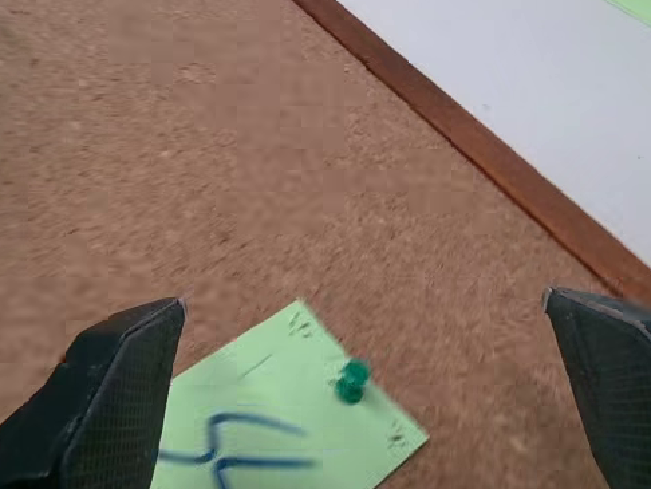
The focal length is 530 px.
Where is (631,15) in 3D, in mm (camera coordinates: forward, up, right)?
(298, 128, 171)

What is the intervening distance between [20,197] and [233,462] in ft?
0.353

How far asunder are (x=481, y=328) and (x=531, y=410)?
0.084 ft

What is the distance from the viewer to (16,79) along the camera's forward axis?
0.647ft

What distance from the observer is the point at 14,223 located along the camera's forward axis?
15.8 centimetres

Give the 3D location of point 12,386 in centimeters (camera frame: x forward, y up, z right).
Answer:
(12.8, -3.5, -7.8)

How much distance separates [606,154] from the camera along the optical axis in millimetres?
219

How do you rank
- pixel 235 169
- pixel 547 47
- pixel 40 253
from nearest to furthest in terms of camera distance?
pixel 40 253, pixel 235 169, pixel 547 47

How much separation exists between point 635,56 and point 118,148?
0.254m

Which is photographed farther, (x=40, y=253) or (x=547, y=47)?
(x=547, y=47)

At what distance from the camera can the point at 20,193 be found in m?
0.165

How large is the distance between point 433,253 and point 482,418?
5.3 centimetres

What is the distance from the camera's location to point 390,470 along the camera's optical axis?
0.126m

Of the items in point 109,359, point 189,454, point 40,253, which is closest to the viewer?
point 109,359

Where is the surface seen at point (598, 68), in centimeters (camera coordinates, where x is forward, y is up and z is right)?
(25.9, 8.5, 13.3)

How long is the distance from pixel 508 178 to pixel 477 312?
0.060 metres

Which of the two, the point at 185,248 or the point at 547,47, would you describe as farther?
the point at 547,47

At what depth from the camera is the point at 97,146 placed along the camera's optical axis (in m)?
0.181

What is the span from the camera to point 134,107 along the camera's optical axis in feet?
0.638

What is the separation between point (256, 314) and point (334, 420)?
37mm

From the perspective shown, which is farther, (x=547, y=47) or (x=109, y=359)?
(x=547, y=47)

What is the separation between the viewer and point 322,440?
0.129 metres

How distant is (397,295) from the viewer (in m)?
0.157
